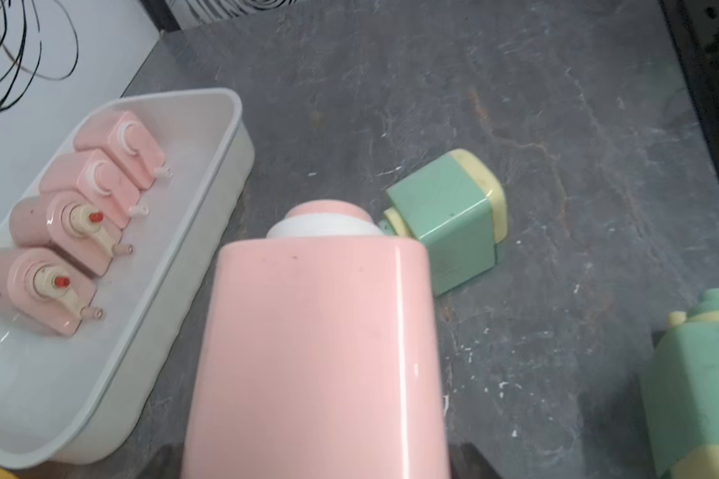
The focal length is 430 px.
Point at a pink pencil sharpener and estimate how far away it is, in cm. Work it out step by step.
Position in the image: (315, 395)
Edges: (192, 399), (442, 399)
Span in pixels = 442 − 192 = 250 px
Actual span ≈ 5.1 cm
Distance = focal length × actual span / span in pixels = 430 × 5.1 / 250 = 8.8 cm
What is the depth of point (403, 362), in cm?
8.7
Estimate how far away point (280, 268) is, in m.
0.098
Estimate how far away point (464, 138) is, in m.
0.403
